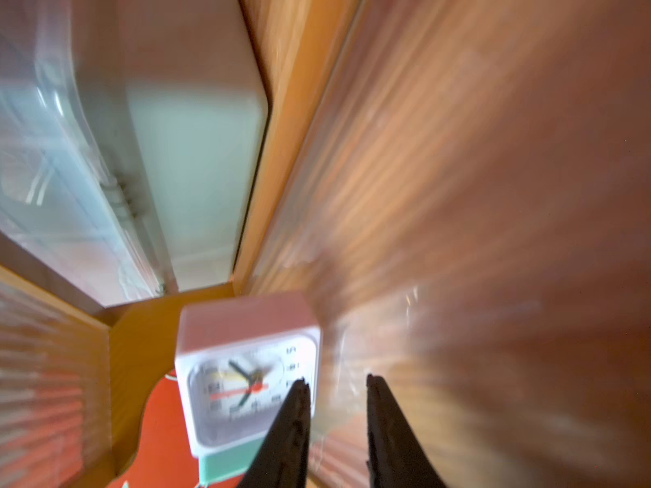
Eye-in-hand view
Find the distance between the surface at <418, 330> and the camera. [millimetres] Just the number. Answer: 97
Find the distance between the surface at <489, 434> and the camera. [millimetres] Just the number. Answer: 76
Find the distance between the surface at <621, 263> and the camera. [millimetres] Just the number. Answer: 47
